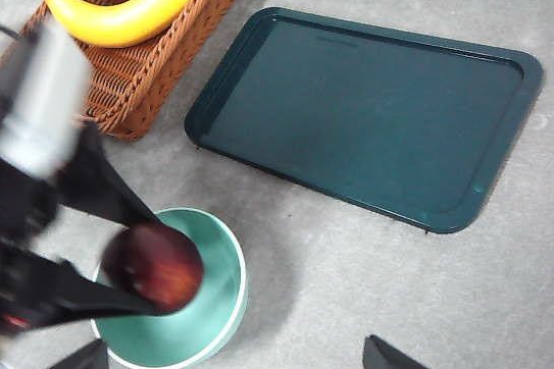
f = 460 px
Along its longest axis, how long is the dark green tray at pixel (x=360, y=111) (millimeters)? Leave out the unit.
269
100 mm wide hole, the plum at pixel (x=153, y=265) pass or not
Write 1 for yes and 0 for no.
1
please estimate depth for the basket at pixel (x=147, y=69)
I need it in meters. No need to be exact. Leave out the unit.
0.40
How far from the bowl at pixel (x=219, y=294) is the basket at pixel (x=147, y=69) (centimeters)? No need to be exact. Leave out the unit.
21
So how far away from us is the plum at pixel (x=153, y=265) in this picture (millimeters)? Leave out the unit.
271
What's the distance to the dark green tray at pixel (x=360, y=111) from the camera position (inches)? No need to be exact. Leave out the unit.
15
